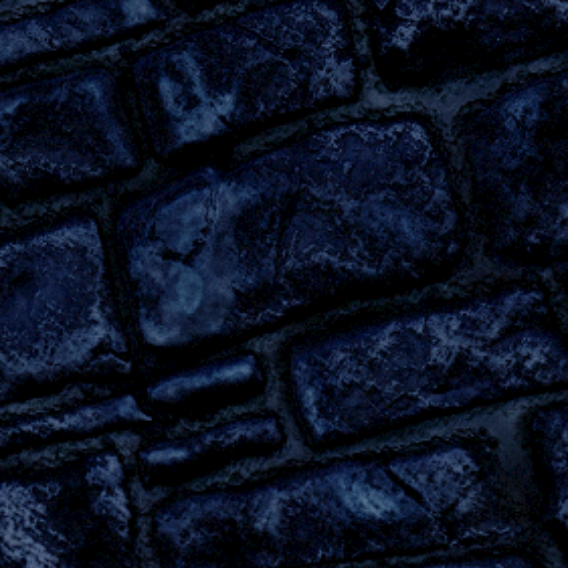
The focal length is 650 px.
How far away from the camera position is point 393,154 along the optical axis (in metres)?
2.08

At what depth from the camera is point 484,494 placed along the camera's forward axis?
2.29 meters

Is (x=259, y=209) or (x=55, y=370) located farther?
(x=55, y=370)

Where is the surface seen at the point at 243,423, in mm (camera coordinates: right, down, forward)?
(-139, 478, 2298)

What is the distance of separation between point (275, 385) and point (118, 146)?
38.2 inches

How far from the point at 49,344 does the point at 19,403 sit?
0.82 ft

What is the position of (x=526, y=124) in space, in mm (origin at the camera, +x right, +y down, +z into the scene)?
(775, -515, 2028)

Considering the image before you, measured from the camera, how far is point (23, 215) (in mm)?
2208

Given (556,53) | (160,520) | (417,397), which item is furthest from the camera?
(160,520)

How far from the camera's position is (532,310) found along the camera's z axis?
215 centimetres

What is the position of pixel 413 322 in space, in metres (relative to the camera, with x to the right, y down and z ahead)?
(0.44, 0.12, 2.18)

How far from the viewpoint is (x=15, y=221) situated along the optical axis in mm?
2213

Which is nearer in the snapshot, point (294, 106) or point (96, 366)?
point (294, 106)

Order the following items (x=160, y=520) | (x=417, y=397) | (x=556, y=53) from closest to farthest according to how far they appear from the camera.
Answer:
(x=556, y=53) < (x=417, y=397) < (x=160, y=520)

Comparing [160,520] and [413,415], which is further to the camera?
[160,520]

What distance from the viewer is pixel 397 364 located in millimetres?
2217

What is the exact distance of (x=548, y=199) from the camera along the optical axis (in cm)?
207

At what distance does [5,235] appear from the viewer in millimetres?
2225

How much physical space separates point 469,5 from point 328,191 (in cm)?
73

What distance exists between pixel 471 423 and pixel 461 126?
100cm

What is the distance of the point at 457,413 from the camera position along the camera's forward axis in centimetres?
224

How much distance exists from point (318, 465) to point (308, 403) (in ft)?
0.75

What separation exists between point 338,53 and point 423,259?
73cm
